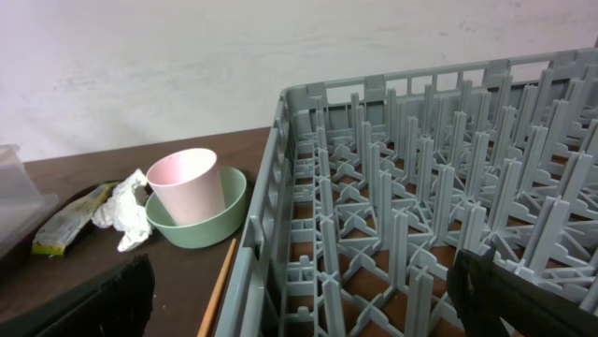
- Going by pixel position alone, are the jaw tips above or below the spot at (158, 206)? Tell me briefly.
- In the picture, the jaw tips are below the spot at (158, 206).
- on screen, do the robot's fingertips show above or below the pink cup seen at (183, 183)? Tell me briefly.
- In the 2D image, the robot's fingertips are below the pink cup seen at (183, 183).
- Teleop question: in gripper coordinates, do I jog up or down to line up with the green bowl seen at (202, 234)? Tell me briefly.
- Move down.
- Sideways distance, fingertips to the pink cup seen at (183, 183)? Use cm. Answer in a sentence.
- Lining my fingers up with the pink cup seen at (183, 183) takes a sideways move of 11.2 centimetres left.
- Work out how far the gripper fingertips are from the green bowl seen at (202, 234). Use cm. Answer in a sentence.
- The separation between the fingertips and the green bowl seen at (202, 234) measures 24.7 centimetres.
